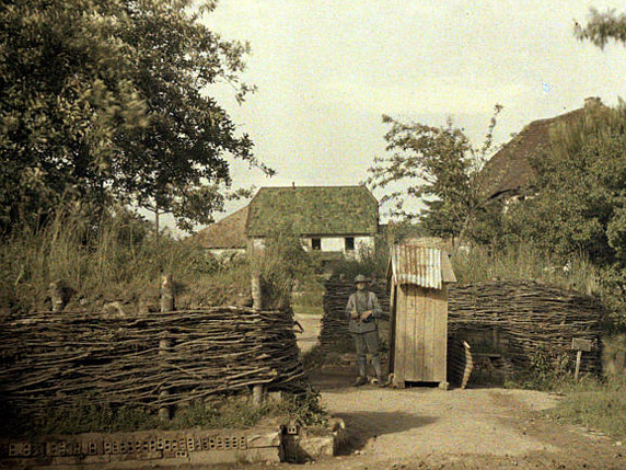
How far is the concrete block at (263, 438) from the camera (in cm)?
770.7
